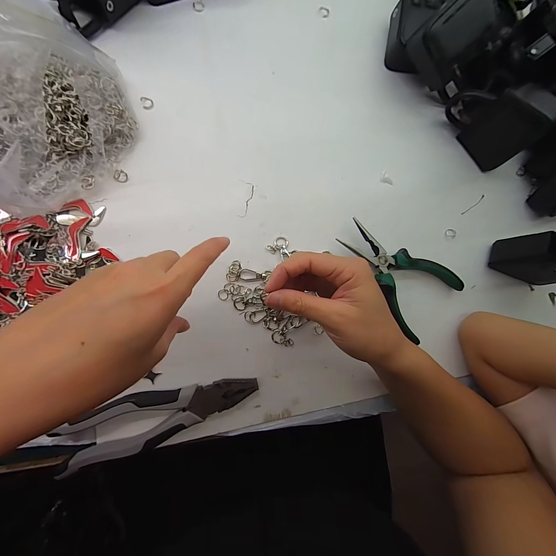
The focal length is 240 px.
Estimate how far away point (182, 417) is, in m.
0.235
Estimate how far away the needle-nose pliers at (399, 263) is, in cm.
28.6
